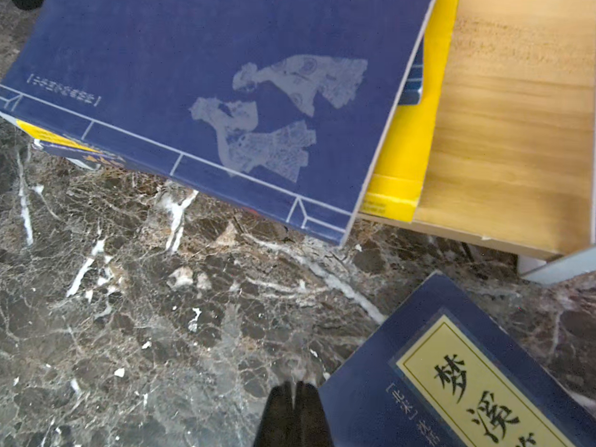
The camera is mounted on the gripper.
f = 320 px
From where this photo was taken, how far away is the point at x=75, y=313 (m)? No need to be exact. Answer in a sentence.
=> The estimated depth of the point at x=75, y=313 from the camera is 0.20 metres.
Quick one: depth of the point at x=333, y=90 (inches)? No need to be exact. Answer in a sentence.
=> The range from the camera to the point at x=333, y=90 is 5 inches.
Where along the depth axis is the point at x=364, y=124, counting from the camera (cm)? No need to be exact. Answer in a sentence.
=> The point at x=364, y=124 has a depth from the camera of 11 centimetres.
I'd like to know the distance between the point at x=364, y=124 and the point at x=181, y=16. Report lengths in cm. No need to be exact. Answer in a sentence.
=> The point at x=364, y=124 and the point at x=181, y=16 sit about 10 centimetres from each other.
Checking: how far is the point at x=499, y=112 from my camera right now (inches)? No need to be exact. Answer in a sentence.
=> Relative to the camera, the point at x=499, y=112 sits at a depth of 6 inches.
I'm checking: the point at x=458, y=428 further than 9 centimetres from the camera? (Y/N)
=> Y
